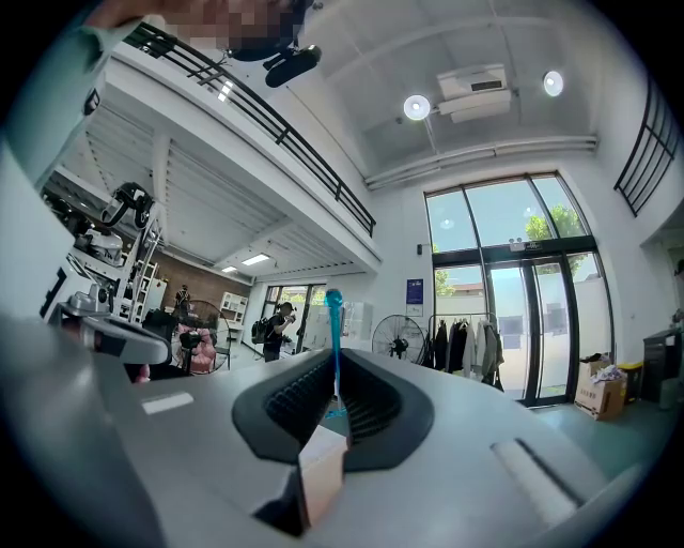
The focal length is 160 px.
Guess how far the spot at <407, 239> is from the lens.
A. 1.7 metres
B. 3.2 metres
B.
Guess how far the spot at <304, 158> is from the lens.
A. 2.2 metres
B. 4.6 metres
A.
Guess how far the spot at <277, 221> is from the lens.
A. 0.4 metres
B. 0.7 metres
C. 1.3 metres
D. 2.5 metres
D.
Guess how far the spot at <386, 142> is from the lens.
A. 3.6 metres
B. 2.1 metres
C. 6.2 metres
D. 1.3 metres
A.
Guess how far the spot at <243, 210> is from the lens.
A. 6.5 metres
B. 3.8 metres
C. 11.0 metres
D. 2.3 metres
D.
